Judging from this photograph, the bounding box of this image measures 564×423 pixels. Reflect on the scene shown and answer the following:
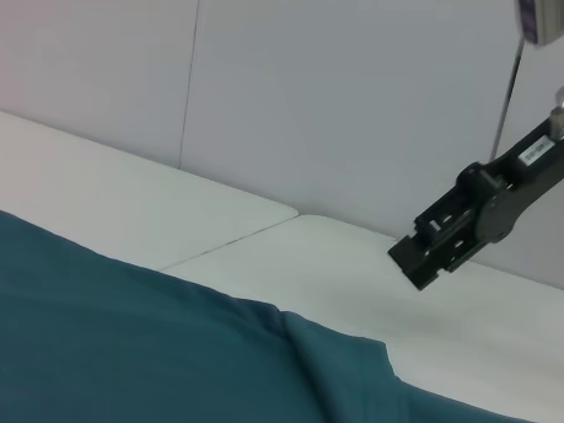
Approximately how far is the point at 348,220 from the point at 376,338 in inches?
12.15

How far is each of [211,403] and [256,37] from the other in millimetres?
555

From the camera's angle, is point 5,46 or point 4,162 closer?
point 4,162

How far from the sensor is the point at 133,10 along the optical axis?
96.4cm

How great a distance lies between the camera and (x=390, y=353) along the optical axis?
562 millimetres

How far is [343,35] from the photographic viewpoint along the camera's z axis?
84.2cm

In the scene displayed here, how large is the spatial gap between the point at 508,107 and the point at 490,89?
0.085ft

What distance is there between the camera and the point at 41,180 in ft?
2.671

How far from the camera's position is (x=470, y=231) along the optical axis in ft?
1.740

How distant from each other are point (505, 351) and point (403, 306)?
0.307 ft

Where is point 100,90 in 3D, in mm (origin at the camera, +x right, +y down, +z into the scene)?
(-245, -164, 1013)

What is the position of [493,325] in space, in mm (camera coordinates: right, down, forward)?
(183, 99, 653)

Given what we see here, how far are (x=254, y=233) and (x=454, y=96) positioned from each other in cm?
25.5

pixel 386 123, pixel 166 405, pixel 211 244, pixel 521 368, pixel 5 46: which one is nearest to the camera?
pixel 166 405

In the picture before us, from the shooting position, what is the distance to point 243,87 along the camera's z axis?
91.3cm

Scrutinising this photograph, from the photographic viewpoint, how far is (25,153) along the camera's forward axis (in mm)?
906

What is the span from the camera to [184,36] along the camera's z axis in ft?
3.074

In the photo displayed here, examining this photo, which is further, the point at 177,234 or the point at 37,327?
the point at 177,234

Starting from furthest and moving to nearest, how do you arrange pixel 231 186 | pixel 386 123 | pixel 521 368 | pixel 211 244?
1. pixel 231 186
2. pixel 386 123
3. pixel 211 244
4. pixel 521 368

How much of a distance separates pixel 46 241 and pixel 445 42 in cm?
45.1

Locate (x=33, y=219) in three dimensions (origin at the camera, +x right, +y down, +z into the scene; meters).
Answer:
(-0.229, 0.007, 0.692)

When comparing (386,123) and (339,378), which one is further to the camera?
(386,123)

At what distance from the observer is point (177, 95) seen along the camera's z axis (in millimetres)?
958
